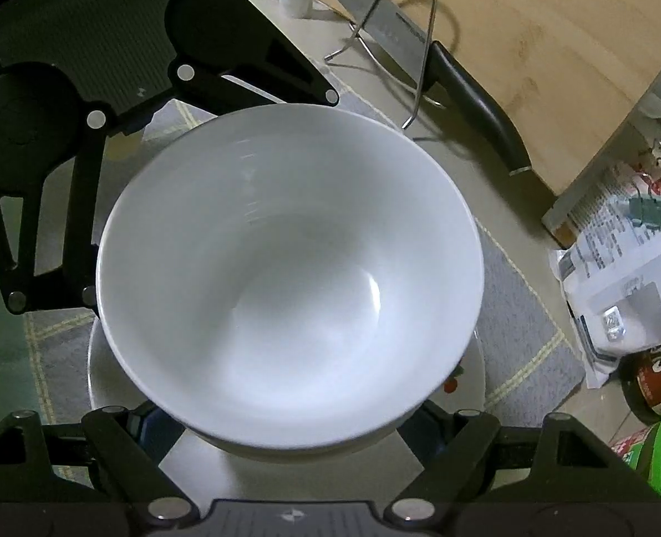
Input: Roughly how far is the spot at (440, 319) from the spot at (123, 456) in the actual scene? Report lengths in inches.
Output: 3.4
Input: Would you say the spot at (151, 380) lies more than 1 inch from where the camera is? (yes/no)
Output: yes
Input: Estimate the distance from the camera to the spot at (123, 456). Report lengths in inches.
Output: 2.7
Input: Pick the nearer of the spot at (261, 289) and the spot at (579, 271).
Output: spot at (261, 289)
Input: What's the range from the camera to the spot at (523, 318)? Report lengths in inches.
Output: 10.1
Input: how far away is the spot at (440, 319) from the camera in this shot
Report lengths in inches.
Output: 4.3
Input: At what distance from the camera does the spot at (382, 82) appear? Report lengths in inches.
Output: 15.8
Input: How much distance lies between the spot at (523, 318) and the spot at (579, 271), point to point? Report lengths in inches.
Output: 2.3
